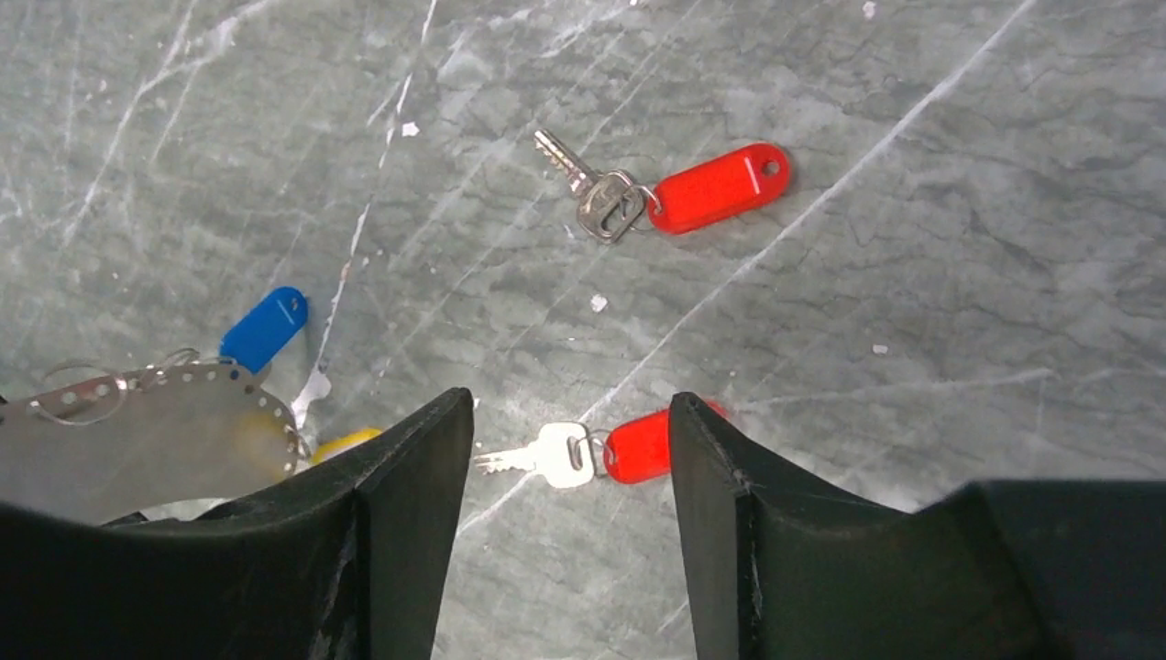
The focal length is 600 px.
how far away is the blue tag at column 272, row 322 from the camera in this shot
About 26.3 centimetres
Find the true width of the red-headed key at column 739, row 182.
About 2.0 centimetres
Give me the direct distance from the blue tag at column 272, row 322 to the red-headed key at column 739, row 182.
About 20.6 centimetres
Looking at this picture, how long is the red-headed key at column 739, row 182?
About 4.9 centimetres
